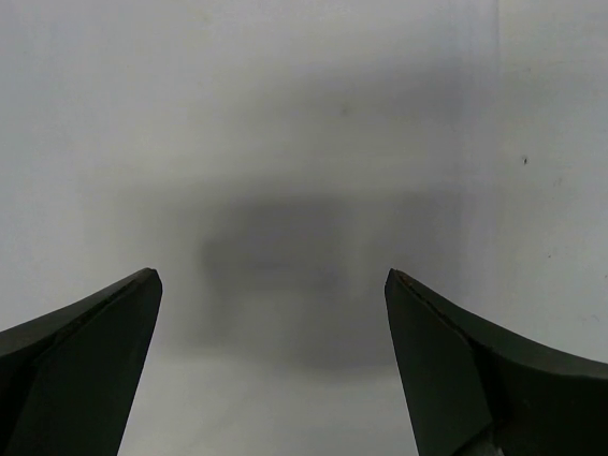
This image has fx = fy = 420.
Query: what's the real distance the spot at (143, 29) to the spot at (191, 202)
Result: Roughly 6.6 centimetres
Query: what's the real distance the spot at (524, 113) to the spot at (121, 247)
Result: Roughly 17.1 centimetres
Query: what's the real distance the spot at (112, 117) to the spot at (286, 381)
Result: Roughly 14.3 centimetres
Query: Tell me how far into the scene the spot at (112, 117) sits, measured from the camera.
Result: Roughly 16.1 centimetres
